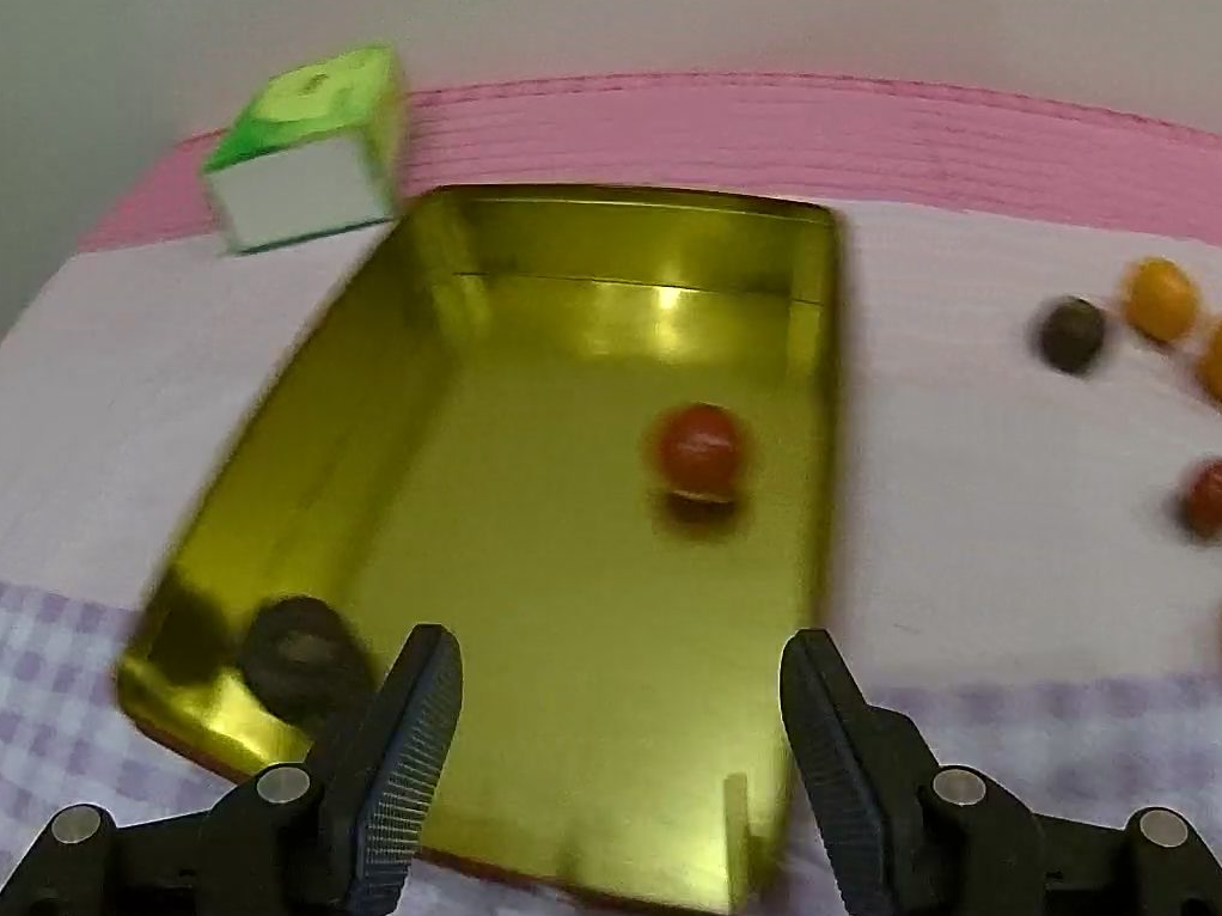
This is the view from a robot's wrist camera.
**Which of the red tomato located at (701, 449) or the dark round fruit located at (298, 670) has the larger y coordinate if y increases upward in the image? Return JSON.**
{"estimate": "the red tomato"}

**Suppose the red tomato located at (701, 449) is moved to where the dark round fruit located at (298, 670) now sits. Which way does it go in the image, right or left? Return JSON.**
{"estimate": "left"}

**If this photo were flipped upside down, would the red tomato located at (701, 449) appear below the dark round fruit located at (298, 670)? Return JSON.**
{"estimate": "yes"}

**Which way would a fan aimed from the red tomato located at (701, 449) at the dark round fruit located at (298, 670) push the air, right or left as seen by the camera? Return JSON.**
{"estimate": "left"}

